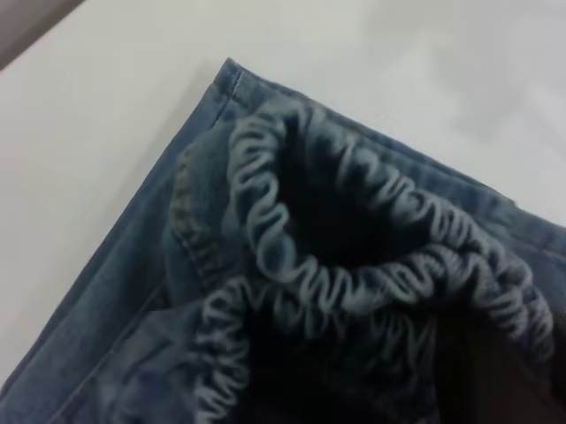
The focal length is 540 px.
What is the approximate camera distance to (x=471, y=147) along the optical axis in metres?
0.364

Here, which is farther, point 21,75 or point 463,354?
point 21,75

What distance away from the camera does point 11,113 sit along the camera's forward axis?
0.366 metres

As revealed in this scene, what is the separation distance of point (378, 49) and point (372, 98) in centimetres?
4.2

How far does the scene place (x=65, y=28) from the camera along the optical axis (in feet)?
1.295

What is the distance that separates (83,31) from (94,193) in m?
0.130

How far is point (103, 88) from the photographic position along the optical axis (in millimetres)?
381

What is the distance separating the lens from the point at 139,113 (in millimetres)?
374

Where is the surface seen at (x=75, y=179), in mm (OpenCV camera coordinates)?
(-137, -25, 351)

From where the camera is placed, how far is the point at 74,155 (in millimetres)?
358

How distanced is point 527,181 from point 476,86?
3.00 inches

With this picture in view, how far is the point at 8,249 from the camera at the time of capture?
329 millimetres

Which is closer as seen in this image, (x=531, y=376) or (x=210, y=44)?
(x=531, y=376)

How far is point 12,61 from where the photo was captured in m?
0.397

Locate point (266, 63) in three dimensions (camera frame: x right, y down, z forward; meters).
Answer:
(-0.016, -0.109, 0.381)

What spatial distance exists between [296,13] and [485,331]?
338 mm
